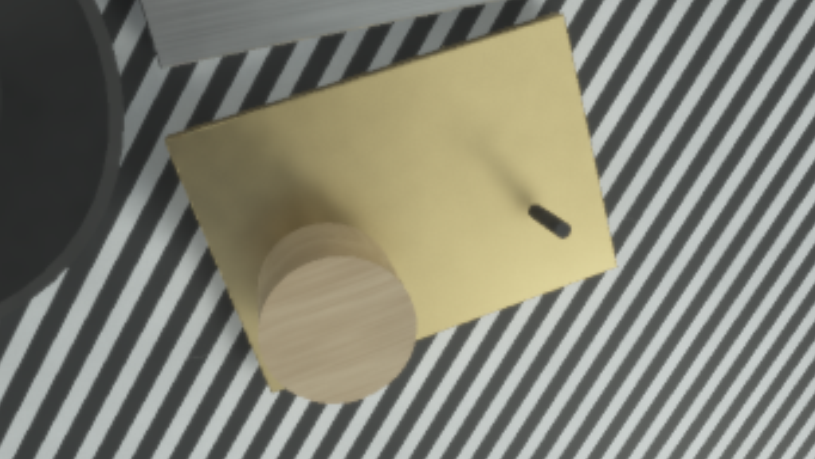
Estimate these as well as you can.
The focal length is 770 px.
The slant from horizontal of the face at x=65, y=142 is 42°.
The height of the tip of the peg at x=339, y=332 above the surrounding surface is 0.032 m.
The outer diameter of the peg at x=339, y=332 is 0.038 m.
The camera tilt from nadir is 18°.
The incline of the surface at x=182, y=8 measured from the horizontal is 0°.
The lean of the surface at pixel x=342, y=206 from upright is 90°.
